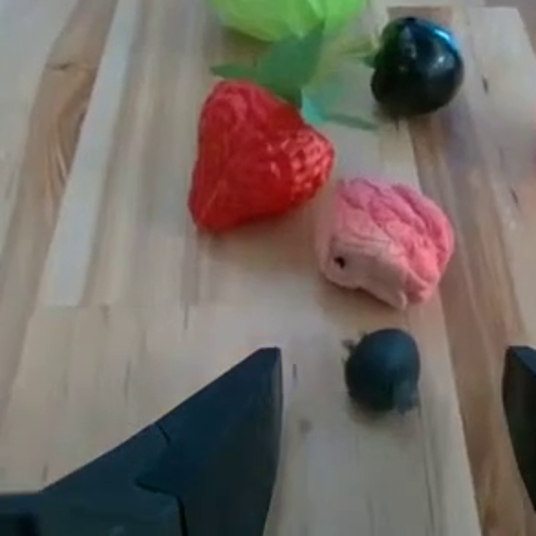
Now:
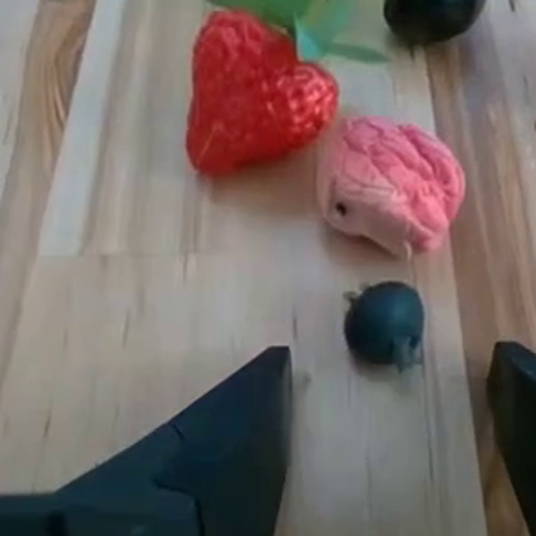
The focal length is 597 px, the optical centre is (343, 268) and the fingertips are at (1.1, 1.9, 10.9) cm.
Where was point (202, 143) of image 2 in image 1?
[205, 200]
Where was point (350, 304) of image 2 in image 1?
[349, 352]
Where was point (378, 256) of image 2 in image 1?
[375, 306]
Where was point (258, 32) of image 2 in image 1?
[265, 99]
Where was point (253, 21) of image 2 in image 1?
[260, 89]
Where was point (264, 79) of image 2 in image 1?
[269, 142]
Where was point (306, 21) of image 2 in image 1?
[309, 91]
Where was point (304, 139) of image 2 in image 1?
[304, 198]
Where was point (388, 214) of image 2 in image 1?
[387, 265]
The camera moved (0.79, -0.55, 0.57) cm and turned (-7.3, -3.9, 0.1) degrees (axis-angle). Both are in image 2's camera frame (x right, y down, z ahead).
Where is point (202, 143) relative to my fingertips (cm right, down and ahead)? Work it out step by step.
In image 1: (205, 200)
Lens distortion: small
Without the rotation = (205, 200) rotated by (7.3, 3.9, -0.1) degrees = (244, 123)
Shift in x = 244 − 202 = 42 px
Pixels from centre = 244 − 343 = -99 px
Depth = (focal length × move right − pixels from centre × move ahead) ÷ shift = (597 × 0.79 − (-99) × 0.57) ÷ 42 = (471.63 − (-56.43)) ÷ 42 = 528.06 ÷ 42 = 12.6 cm
Right of the camera = (x − centre x) × depth ÷ focal length = (202 − 343) × 12.6 ÷ 597 = -3.0 cm
Down from the camera = (y − centre y) × depth ÷ focal length = (143 − 268) × 12.6 ÷ 597 = -2.6 cm
From the fingertips = (right, down, depth) − fingertips = (-3.0, -2.6, 12.6) − (1.1, 1.9, 10.9) = (-4.1, -4.5, 1.7) cm
If I closed now, would that point be between the fingertips? no
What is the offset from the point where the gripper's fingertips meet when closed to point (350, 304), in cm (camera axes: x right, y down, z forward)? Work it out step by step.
In image 1: (349, 352)
Lens distortion: small
Without the rotation = (349, 352) rotated by (7.3, 3.9, -0.1) degrees = (390, 275)
Shift in x = 390 − 350 = 40 px
Pixels from centre = 390 − 343 = 47 px
Depth = (focal length × move right − pixels from centre × move ahead) ÷ shift = (597 × 0.79 − 47 × 0.57) ÷ 40 = (471.63 − 26.79) ÷ 40 = 444.84 ÷ 40 = 11.1 cm
Right of the camera = (x − centre x) × depth ÷ focal length = (350 − 343) × 11.1 ÷ 597 = 0.1 cm
Down from the camera = (y − centre y) × depth ÷ focal length = (304 − 268) × 11.1 ÷ 597 = 0.7 cm
From the fingertips = (right, down, depth) − fingertips = (0.1, 0.7, 11.1) − (1.1, 1.9, 10.9) = (-1.0, -1.2, 0.2) cm
If I closed now, would that point be between the fingertips? maybe
